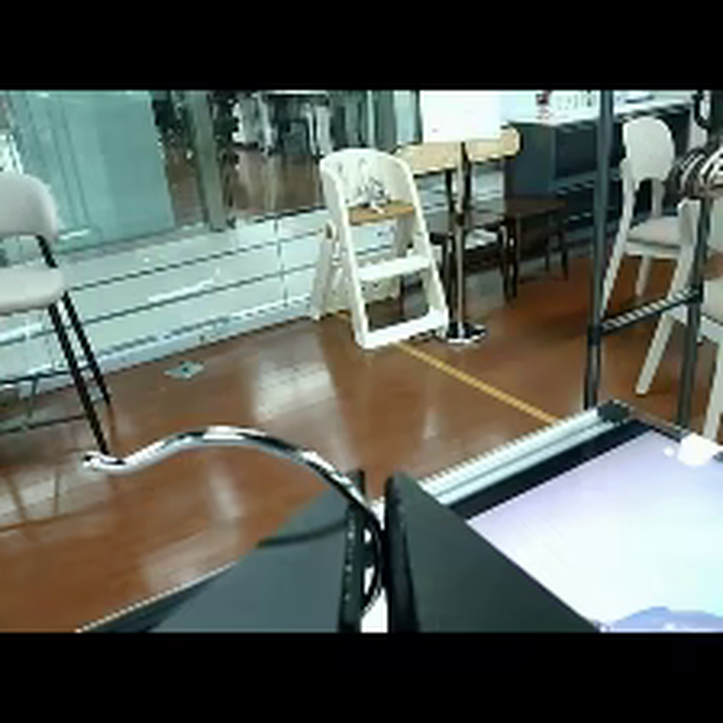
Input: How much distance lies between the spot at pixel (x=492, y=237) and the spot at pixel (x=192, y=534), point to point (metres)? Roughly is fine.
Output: 2.33m.
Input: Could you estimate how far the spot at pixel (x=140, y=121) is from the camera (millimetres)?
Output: 3424mm.
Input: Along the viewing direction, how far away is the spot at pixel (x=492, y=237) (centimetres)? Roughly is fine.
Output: 391cm.
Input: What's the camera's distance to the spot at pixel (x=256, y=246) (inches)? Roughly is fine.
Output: 149in.
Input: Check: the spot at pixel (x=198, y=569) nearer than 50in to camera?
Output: No.
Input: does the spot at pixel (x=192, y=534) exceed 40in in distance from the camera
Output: Yes.
